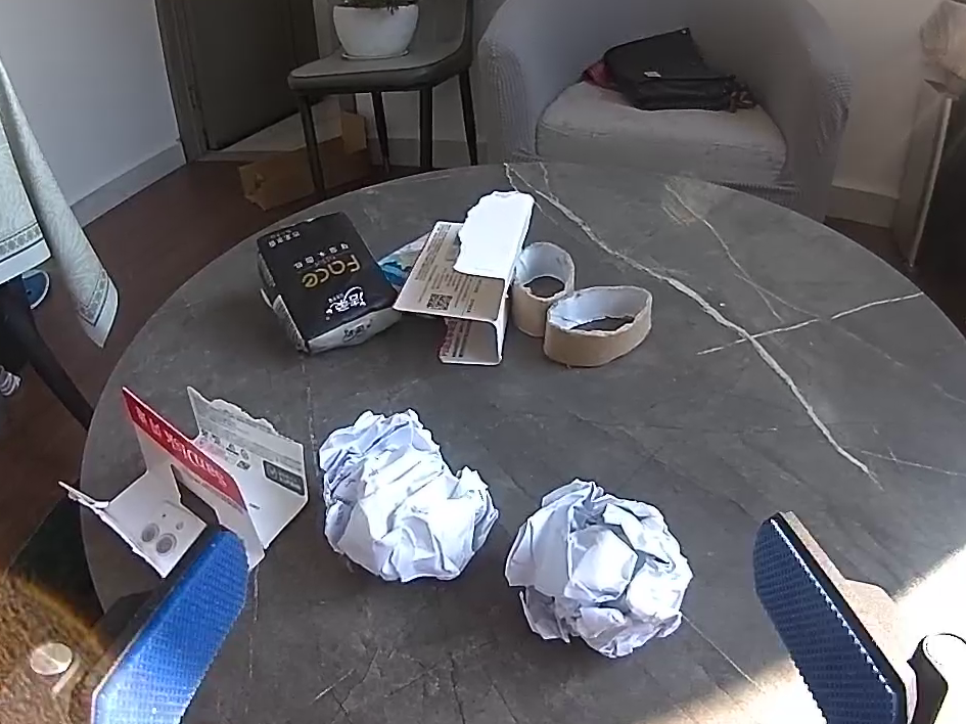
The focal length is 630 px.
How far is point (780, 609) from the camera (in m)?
0.098
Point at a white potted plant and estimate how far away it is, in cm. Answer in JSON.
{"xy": [388, 4], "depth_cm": 129.7}
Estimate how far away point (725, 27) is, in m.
1.283
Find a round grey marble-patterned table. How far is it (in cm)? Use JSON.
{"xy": [705, 388], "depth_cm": 27.8}
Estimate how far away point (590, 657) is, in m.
0.176
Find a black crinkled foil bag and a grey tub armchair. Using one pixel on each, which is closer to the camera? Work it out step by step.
Black crinkled foil bag: at (327, 285), depth ≈ 30.5 cm
Grey tub armchair: at (657, 139), depth ≈ 108.8 cm
Depths: 30.5 < 108.8
Closer to the camera: black crinkled foil bag
